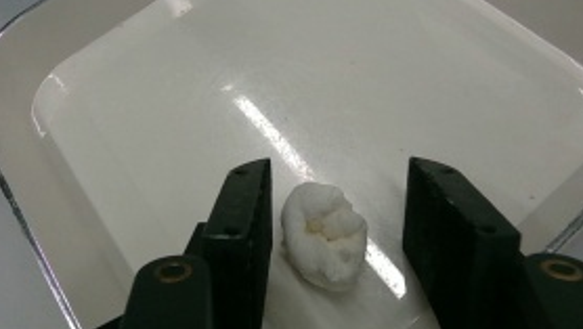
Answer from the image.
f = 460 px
Pixel 208,164: more than 0.06 m from the lens or not?
yes
Depth of pixel 265,147 from the viewer (m)? Number only.
0.13
What's the range from the camera to pixel 97,36 (m)? Number only.
0.16
Pixel 340,36 to pixel 97,36, how far (m)? Number only.
0.08
Give the depth of pixel 363,139 relative to the camera. Give it in m. Number only.
0.12
What distance is there between pixel 238,80 and pixel 265,147 (m)? Number only.
0.03
For this image, determine the depth of pixel 368,49. Give it in m. Number only.
0.14
How far into the scene is pixel 238,80, counting from the camera (m)? Number only.
0.14
